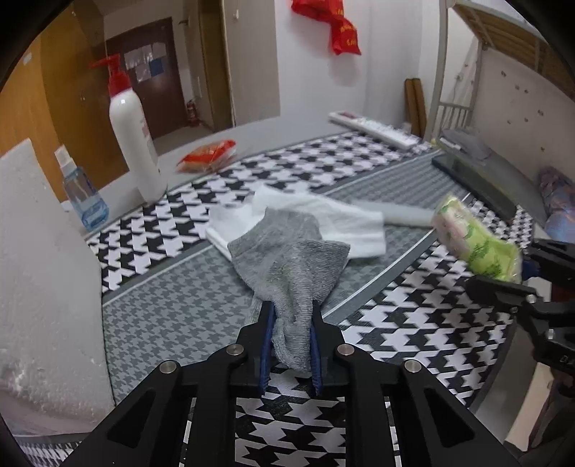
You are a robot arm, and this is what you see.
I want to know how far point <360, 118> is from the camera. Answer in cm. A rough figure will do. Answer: 36 centimetres or so.
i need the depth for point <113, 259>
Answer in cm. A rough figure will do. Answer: 18 centimetres.
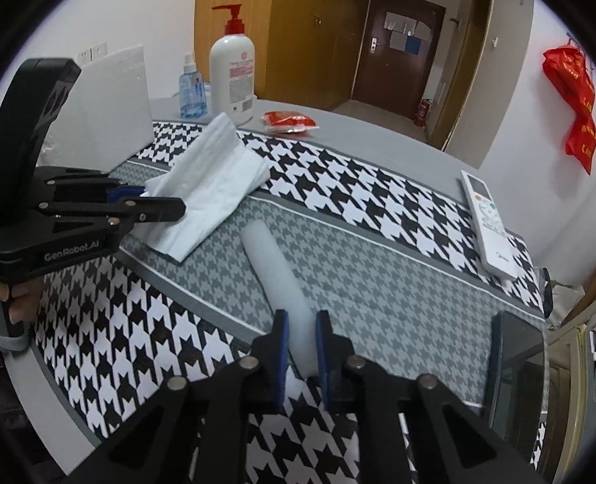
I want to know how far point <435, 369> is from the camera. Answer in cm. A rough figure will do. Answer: 12 centimetres or so.
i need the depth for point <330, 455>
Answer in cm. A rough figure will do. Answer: 9 centimetres.
